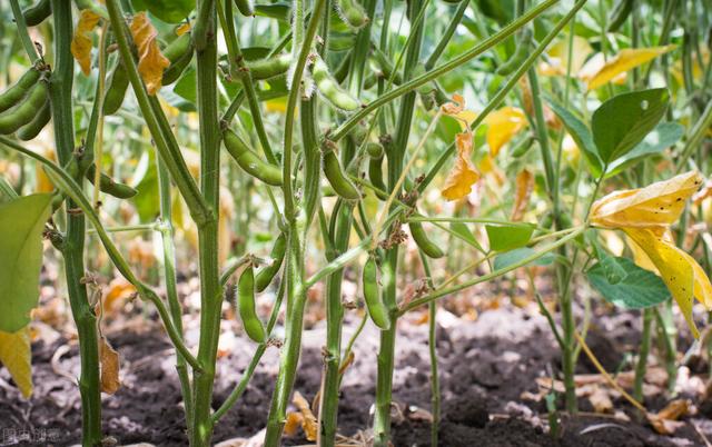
> What depth does the camera see the yellow leaf at 646,204 at? Roughly is fine.
672 mm
> Measure the green pod at 249,306 to the green leaf at 629,285, straight line. Roughly is fine.
331 mm
> depth of the green leaf at 629,285
Roughly is fine.
832 mm
> Farther one, the point at 650,103 or the point at 85,38?
the point at 650,103
> Please tell me the depth of the point at 46,5 as seen from the camera. Roughly is fine.
672 mm
> Which of the green pod at 249,306 or the point at 505,1 is the shorter distance from the camera?
the green pod at 249,306
> Give an estimate of the distance between the point at 85,38 and the yellow leaf at 646,204. Roughly is fine.
358 mm
> Let me check the distance from the point at 650,103 to the point at 46,5. Roughly is fine.
422 mm
